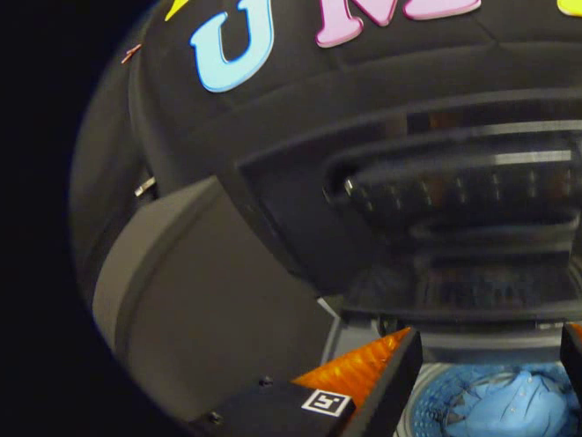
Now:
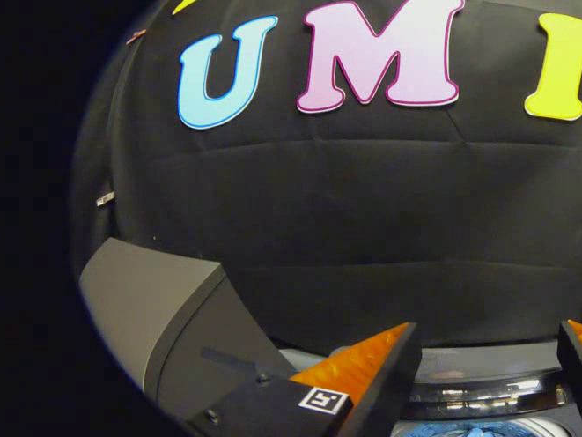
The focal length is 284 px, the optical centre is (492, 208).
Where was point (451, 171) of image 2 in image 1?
[483, 69]
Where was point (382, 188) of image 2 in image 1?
[422, 94]
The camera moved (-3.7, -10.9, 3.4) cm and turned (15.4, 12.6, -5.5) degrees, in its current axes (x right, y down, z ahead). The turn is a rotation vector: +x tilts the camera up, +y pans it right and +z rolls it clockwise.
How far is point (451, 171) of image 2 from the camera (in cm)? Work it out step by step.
Same point in image 1: (483, 69)
Lens distortion: too large to triangulate
Depth by eye ~ 57.0 cm
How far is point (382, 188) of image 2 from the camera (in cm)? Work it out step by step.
Same point in image 1: (422, 94)
Lens distortion: too large to triangulate
Depth by eye ~ 55.0 cm
